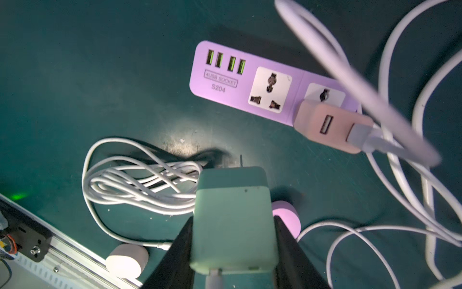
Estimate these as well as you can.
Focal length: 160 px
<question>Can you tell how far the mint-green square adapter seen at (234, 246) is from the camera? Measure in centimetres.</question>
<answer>The depth is 7.4 centimetres.</answer>
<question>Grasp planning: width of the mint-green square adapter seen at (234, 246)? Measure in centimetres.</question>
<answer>About 3.9 centimetres.</answer>
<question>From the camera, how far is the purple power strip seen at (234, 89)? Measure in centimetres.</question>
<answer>The purple power strip seen at (234, 89) sits about 16.2 centimetres away.</answer>
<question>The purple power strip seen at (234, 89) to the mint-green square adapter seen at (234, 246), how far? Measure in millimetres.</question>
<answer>125 millimetres or so.</answer>
